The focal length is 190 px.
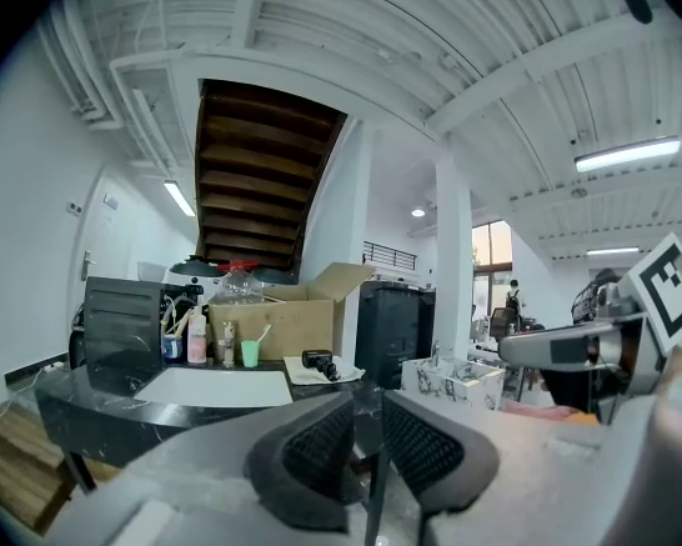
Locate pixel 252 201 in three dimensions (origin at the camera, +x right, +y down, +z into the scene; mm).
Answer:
(-1019, -834, 2078)

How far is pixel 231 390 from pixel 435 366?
1.095 metres

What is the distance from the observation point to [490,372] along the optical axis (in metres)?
0.820

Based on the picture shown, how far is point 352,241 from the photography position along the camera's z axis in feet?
3.992

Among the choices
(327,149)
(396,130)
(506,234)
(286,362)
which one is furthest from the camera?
(506,234)

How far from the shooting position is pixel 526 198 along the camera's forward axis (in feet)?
6.283

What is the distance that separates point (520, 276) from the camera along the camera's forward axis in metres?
3.101

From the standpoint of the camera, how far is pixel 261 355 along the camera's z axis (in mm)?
746

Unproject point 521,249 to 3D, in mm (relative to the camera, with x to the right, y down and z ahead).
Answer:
(3948, -661, 3115)

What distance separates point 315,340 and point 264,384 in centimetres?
33.2

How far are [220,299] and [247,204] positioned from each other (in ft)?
5.287

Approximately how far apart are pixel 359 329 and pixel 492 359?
1.135m

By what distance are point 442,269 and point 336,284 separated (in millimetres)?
975

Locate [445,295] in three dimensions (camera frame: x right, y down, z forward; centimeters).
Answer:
(84.3, 16.9, 137.6)

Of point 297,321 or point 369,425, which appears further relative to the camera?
point 297,321

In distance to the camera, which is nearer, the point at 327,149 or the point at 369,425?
the point at 369,425

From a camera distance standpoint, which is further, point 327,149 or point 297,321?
point 327,149

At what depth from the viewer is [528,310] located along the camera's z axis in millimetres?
2791

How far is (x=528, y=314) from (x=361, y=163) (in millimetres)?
4362

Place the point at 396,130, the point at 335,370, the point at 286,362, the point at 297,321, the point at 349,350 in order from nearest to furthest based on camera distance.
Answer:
1. the point at 335,370
2. the point at 286,362
3. the point at 297,321
4. the point at 349,350
5. the point at 396,130

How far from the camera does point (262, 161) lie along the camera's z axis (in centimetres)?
171.1

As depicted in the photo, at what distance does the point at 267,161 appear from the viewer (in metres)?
1.729

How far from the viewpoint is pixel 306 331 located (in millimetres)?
811
